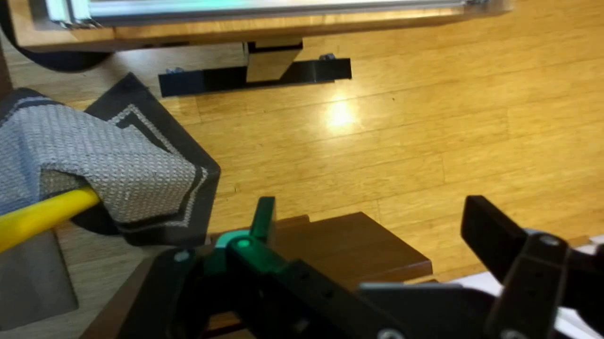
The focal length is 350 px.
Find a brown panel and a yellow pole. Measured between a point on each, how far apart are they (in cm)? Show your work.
Brown panel: at (345, 249), depth ≈ 42.3 cm
Yellow pole: at (46, 214), depth ≈ 76.4 cm
Gap across the image ≈ 61.6 cm
Depth gap = 76.4 − 42.3 = 34.1 cm
Straight-line distance = √(gap across the image² + depth gap²) = √(61.6² + 34.1²) = 70.4 cm
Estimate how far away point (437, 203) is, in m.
1.46
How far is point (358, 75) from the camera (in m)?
1.32
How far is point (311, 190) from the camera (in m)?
1.36
